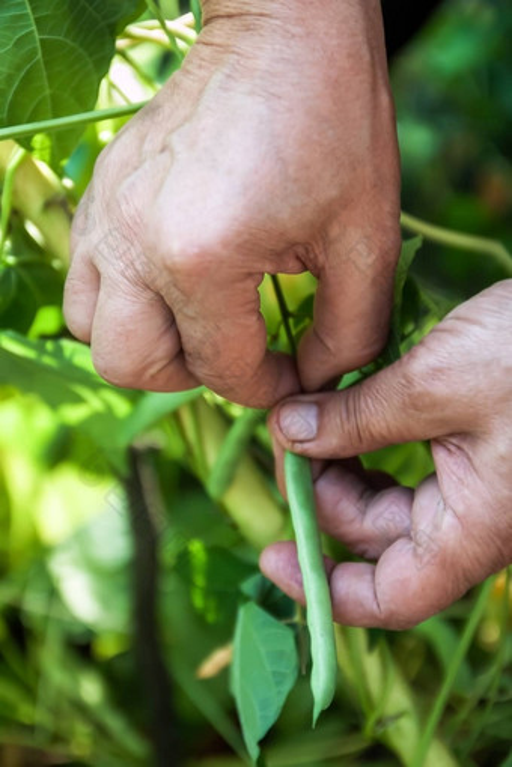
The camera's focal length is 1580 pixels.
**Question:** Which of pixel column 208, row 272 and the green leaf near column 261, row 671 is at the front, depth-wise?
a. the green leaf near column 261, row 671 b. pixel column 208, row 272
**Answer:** b

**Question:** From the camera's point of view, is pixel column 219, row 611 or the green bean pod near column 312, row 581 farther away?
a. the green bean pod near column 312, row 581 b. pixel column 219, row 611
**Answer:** b

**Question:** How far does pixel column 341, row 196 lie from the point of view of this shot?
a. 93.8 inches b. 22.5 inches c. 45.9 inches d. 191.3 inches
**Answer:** b

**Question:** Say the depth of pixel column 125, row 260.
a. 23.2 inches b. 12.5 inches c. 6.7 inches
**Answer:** a

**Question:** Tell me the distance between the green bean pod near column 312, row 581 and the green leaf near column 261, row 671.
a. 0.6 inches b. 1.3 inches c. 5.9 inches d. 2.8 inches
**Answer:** d

